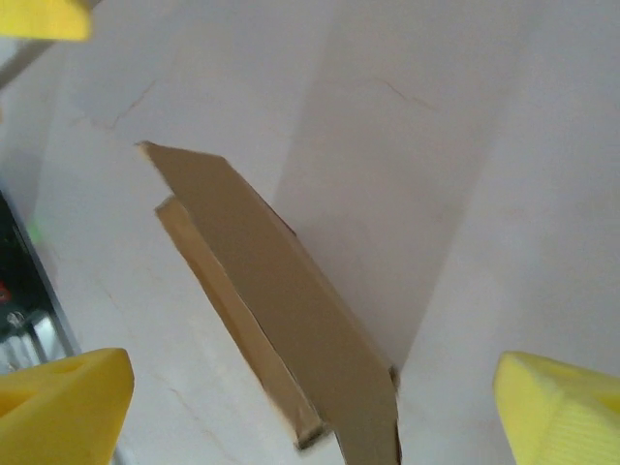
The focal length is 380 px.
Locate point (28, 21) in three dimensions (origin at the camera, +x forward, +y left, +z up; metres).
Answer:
(0.197, 0.146, 0.110)

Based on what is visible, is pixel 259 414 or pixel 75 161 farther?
pixel 75 161

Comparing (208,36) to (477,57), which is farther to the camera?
(208,36)

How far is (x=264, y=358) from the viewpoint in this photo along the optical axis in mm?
175

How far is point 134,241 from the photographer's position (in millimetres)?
402

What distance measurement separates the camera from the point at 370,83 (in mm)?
381

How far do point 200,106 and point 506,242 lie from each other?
13.59 inches

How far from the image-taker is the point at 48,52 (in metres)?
0.535

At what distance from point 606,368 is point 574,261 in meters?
0.078

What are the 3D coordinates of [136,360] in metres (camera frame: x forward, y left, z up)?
(0.363, 0.165, -0.123)

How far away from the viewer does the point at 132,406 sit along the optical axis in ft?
1.149

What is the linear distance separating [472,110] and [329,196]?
5.94 inches

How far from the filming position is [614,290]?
27.7cm

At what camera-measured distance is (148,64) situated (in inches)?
18.66

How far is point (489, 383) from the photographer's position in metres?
0.282

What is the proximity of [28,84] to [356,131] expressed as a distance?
0.477m

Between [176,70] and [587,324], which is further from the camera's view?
[176,70]
